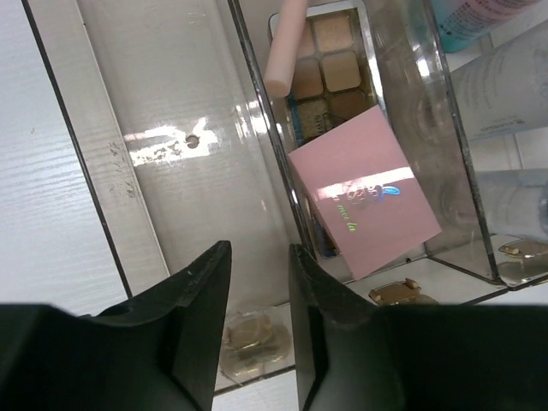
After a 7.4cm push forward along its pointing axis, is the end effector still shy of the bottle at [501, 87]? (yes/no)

no

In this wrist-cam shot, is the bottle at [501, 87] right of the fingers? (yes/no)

yes

